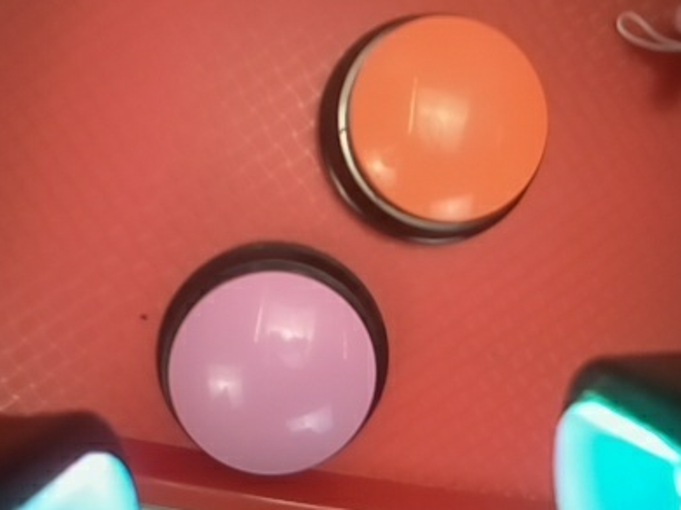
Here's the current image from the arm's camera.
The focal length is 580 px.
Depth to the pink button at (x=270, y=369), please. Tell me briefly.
Roughly 19.1 centimetres from the viewpoint.

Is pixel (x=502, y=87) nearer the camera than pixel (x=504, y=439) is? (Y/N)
Y

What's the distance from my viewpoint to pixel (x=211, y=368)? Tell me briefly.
Somewhere near 18.9 centimetres.

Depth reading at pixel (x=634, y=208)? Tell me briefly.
Approximately 23.9 centimetres.

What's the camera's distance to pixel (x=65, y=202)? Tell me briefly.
About 21.3 centimetres.

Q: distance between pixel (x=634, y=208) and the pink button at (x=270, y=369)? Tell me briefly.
16.6 centimetres or so.

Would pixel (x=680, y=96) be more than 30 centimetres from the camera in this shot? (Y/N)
N

